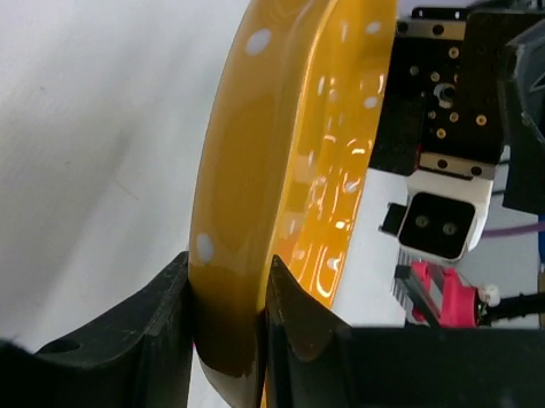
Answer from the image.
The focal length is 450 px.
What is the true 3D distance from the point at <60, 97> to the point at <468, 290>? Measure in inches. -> My estimate is 42.2 inches.
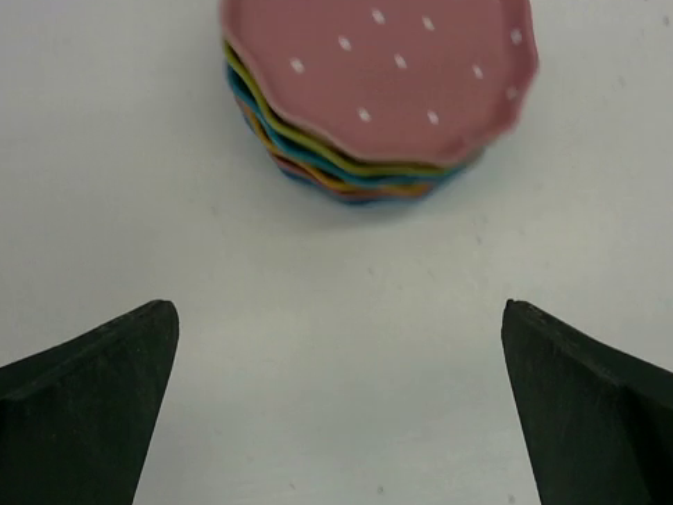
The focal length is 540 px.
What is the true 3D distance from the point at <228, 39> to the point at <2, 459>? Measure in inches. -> My estimate is 10.5 inches.
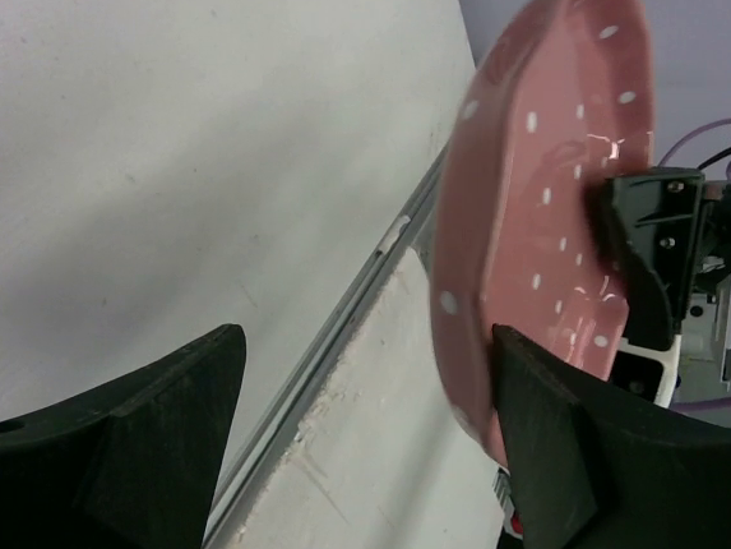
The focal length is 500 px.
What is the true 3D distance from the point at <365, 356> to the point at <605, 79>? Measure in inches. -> My estimate is 14.6 inches.
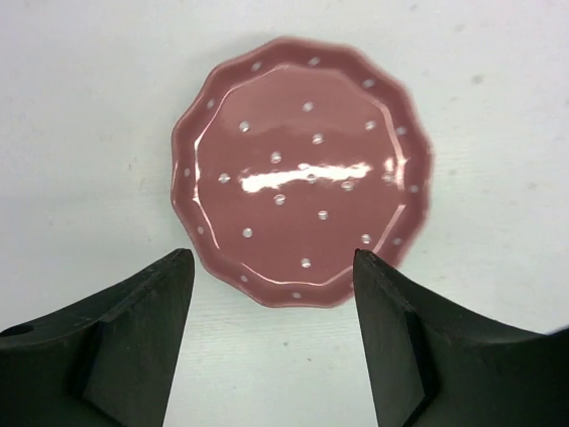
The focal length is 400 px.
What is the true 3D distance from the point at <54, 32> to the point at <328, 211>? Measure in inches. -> My estimate is 9.8 inches.
